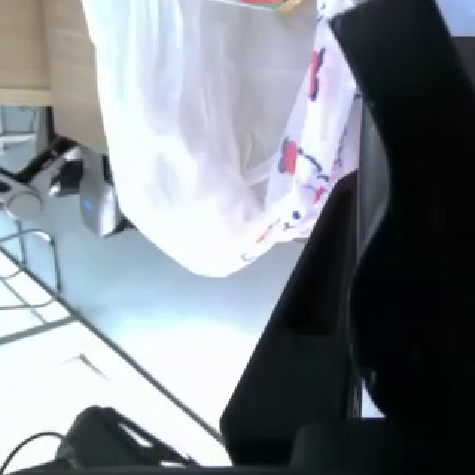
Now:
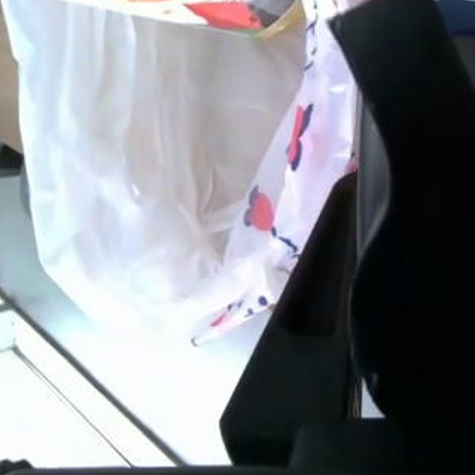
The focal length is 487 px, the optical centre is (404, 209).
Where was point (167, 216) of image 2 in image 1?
[216, 168]
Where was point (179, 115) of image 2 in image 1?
[220, 85]
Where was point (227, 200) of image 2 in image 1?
[263, 157]
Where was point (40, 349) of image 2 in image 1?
[104, 355]
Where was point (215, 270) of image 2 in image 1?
[257, 215]
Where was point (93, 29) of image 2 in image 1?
[149, 10]
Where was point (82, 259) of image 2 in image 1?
[151, 205]
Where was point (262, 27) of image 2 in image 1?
[283, 1]
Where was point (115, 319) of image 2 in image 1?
[179, 251]
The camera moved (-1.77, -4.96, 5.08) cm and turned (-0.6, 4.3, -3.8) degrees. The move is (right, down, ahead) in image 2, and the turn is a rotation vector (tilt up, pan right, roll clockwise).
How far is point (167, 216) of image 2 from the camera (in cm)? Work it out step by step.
Match in image 1: (216, 168)
Lens distortion: small
Corrected for the turn = (216, 168) rotated by (0.6, -4.3, 3.8) degrees = (176, 147)
Parallax in y = 147 − 216 = -69 px
Pixels from centre = 147 − 209 = -62 px
Depth = (focal length × move down − pixels from centre × move ahead) / parallax = (487 × (-4.96) − (-62) × 5.08) / (-69) = (-2415.52 − (-314.96)) / (-69) = -2100.56 / (-69) = 30.4 cm
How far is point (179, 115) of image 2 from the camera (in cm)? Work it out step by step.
Match in image 1: (220, 85)
Lens distortion: small
Corrected for the turn = (220, 85) rotated by (0.6, -4.3, 3.8) degrees = (186, 62)
Parallax in y = 62 − 115 = -53 px
Pixels from centre = 62 − 209 = -147 px
Depth = (focal length × move down − pixels from centre × move ahead) / parallax = (487 × (-4.96) − (-147) × 5.08) / (-53) = (-2415.52 − (-746.76)) / (-53) = -1668.76 / (-53) = 31.5 cm
